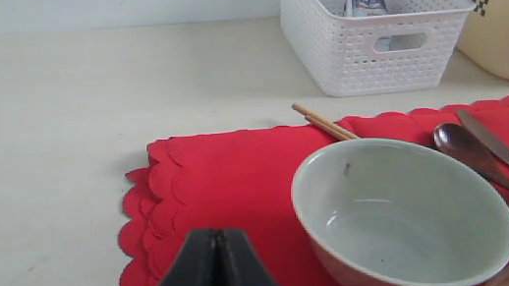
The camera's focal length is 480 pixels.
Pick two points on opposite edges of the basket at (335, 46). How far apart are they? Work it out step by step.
Real span: about 21.8 cm
Edge pixels: (282, 27), (468, 14)
Span in pixels = sqrt((468 - 282)^2 + (27 - 14)^2) = 186 px
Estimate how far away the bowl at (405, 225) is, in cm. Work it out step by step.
Real span: about 12.0 cm
Edge pixels: (318, 257), (480, 176)
Span in pixels = sqrt((480 - 318)^2 + (257 - 176)^2) = 181 px
Depth = focal length * real span / span in pixels = 480 * 12.0 / 181 = 31.8 cm
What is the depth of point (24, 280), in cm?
32.4
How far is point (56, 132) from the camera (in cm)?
46.3
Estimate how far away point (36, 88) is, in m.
0.53
